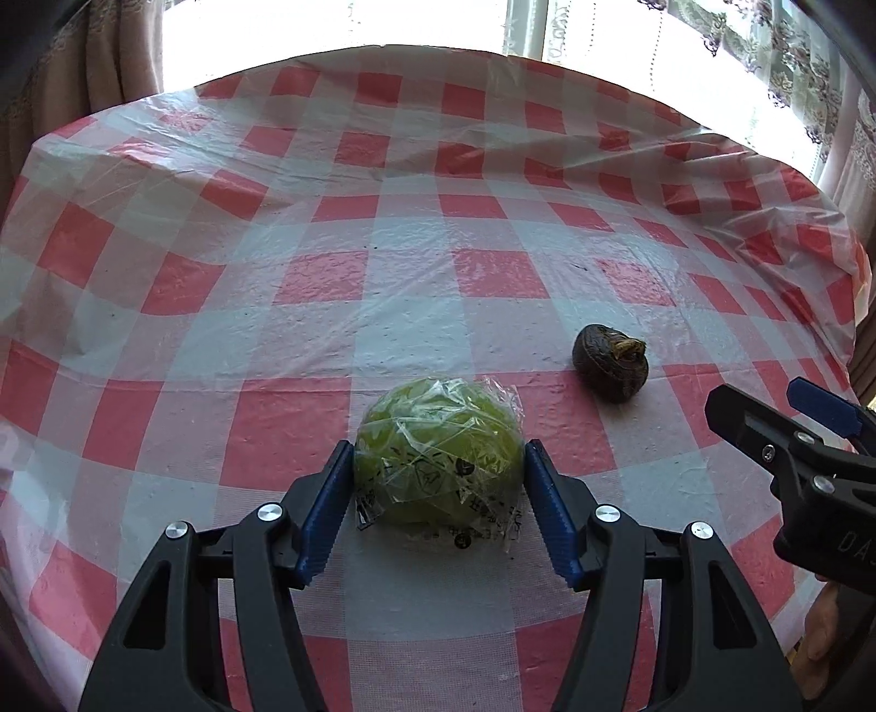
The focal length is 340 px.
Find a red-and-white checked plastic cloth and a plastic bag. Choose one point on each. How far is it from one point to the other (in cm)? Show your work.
Red-and-white checked plastic cloth: pixel (226, 263), depth ≈ 21.6 cm
Plastic bag: pixel (439, 446), depth ≈ 9.1 cm
Difference in the image plane ≈ 19.4 cm
Depth difference = 21.6 − 9.1 = 12.5 cm
Distance = √(difference in the image plane² + depth difference²) = √(19.4² + 12.5²) = 23.1 cm
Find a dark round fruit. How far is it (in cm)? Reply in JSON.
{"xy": [609, 359], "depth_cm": 14.1}
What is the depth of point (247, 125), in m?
0.278
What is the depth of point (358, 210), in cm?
27.3
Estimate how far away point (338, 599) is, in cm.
9.3
